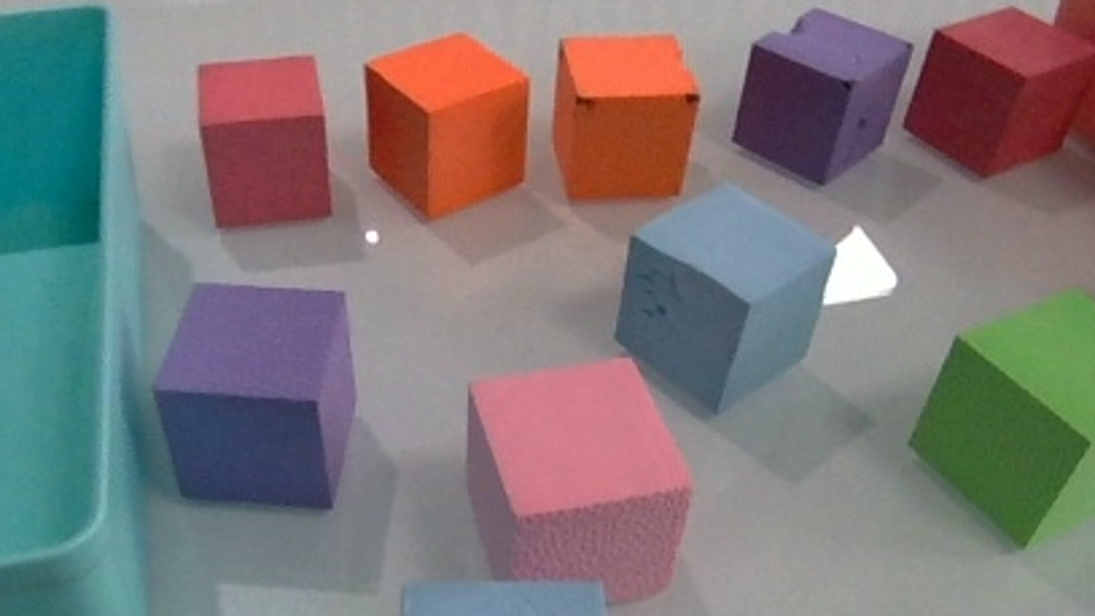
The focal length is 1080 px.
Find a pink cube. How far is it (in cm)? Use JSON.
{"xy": [259, 108], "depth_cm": 50.3}
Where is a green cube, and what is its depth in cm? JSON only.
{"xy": [1055, 407], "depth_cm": 36.1}
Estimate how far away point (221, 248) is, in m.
0.533
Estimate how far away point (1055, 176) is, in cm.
57.2
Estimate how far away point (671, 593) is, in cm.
38.6
